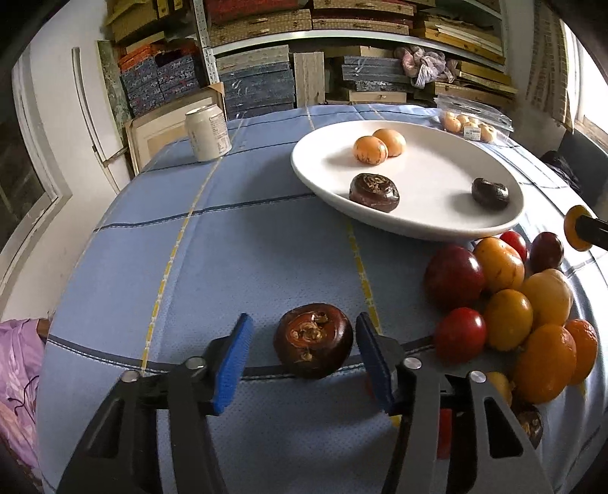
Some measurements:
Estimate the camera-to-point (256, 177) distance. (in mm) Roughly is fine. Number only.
265
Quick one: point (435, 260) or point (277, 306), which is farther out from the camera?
point (277, 306)
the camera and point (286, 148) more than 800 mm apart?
No.
